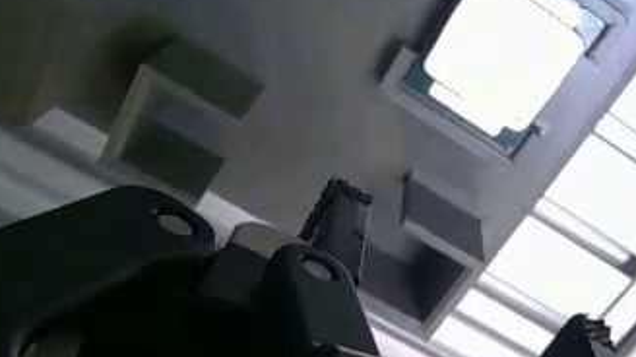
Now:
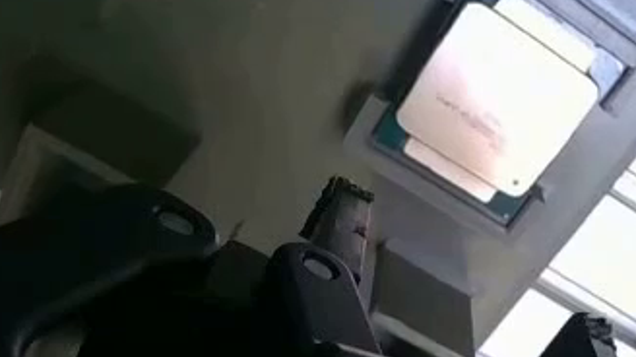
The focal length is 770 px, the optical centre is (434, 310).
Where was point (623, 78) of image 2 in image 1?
[603, 33]
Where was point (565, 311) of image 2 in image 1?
[558, 238]
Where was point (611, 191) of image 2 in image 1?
[595, 130]
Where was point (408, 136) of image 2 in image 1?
[432, 81]
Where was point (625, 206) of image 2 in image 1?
[607, 144]
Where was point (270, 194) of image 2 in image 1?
[318, 132]
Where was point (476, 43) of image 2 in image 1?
[487, 5]
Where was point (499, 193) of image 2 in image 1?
[504, 128]
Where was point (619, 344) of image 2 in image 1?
[604, 265]
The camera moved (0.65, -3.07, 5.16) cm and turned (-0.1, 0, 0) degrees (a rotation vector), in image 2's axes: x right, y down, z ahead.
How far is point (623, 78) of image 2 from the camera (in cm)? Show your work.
In image 1: (603, 33)
Lens distortion: small
Corrected for the turn = (603, 33) rotated by (0.1, 0, 0) degrees = (603, 31)
Shift in y = 31 - 78 = -47 px
Pixels from centre = 31 - 310 = -279 px
Depth = (focal length * move down - pixels from centre * move ahead) / shift = (770 * (-3.07) - (-279) * 5.16) / (-47) = (-2363.9 - (-1439.64)) / (-47) = -924.26 / (-47) = 19.7 cm
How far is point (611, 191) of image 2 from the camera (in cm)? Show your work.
In image 1: (595, 130)
Lens distortion: small
Corrected for the turn = (595, 130) rotated by (0.1, 0, 0) degrees = (595, 129)
Shift in y = 129 - 191 = -62 px
Pixels from centre = 129 - 310 = -181 px
Depth = (focal length * move down - pixels from centre * move ahead) / shift = (770 * (-3.07) - (-181) * 5.16) / (-62) = (-2363.9 - (-933.96)) / (-62) = -1429.94 / (-62) = 23.1 cm
